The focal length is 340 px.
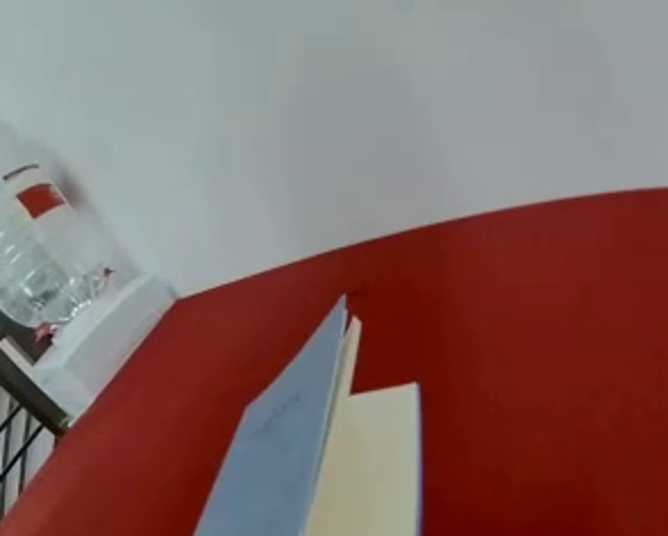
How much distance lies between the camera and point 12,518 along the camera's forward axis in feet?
0.846

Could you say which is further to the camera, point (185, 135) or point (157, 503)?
point (185, 135)

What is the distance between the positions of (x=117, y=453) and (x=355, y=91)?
1.680 ft

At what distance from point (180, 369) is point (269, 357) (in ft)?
0.516

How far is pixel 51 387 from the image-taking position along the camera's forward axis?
0.545m

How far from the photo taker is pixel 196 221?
59.4cm

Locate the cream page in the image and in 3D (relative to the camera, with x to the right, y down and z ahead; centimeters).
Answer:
(376, 478), at (2.9, 12.0, 17.6)

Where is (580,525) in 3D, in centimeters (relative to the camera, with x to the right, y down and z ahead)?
(12.1, 10.5, 11.4)

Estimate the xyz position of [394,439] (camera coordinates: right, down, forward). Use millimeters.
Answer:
(41, 104, 198)

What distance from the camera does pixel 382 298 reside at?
358 mm

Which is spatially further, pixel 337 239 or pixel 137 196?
pixel 137 196

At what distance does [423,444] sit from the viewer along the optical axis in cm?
18.8

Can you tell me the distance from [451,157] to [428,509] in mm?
390

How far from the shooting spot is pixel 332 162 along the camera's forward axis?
479 mm

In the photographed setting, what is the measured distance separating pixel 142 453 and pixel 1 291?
51.6 centimetres

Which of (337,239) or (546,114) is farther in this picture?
(337,239)

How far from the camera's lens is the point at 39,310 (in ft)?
1.749

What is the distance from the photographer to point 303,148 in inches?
18.93
